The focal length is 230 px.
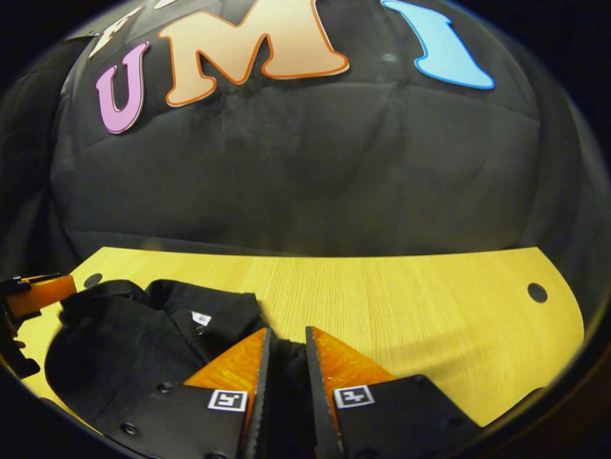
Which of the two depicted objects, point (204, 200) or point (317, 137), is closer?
point (317, 137)

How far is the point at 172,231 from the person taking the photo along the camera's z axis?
49.2 centimetres

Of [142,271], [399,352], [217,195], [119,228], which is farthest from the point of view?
[119,228]

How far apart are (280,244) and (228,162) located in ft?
0.678

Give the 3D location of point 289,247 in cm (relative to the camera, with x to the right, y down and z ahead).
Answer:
(-3.1, 4.0, 44.6)

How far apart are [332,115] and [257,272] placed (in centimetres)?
30.6

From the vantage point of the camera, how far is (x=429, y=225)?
359 mm

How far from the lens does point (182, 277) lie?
1.062ft

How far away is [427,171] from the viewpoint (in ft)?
1.063

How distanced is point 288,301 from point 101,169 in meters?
0.658

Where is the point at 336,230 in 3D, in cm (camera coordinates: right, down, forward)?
(5.6, 0.1, 40.8)

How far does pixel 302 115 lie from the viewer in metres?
0.333

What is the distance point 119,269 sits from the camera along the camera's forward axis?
34.1 centimetres

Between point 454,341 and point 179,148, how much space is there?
0.574 metres

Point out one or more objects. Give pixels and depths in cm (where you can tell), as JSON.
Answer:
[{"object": "garment", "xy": [121, 348]}, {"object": "small white tag", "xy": [201, 318], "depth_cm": 22.6}, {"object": "table", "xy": [411, 306], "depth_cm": 23.8}]

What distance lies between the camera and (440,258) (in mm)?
323

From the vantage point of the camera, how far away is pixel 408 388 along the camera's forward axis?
5.9cm
